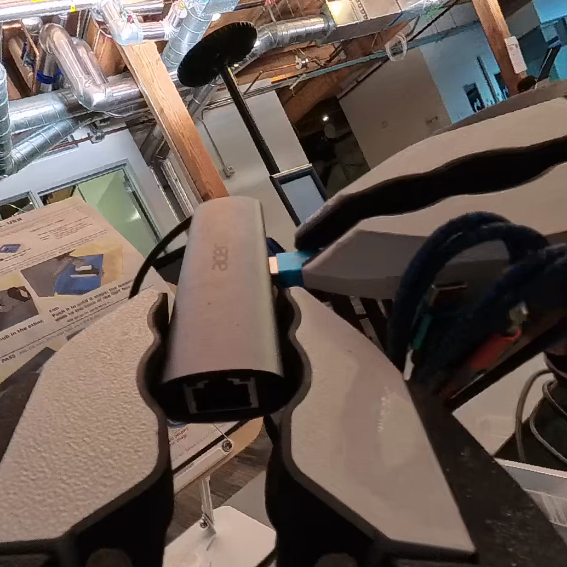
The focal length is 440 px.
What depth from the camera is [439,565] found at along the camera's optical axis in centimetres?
6.1

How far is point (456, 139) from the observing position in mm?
152

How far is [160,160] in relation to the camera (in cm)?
499.7

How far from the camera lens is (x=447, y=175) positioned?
142 millimetres

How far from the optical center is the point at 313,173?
1.224m

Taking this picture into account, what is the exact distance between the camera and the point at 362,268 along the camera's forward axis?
12.4 centimetres

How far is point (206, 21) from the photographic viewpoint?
3.307 metres

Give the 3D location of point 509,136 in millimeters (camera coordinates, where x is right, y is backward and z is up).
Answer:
(65, -145, 42)

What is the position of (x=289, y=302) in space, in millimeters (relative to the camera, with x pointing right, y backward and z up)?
(0, -120, -6)

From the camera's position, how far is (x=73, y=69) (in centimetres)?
304.5

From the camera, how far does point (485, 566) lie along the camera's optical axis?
0.200ft
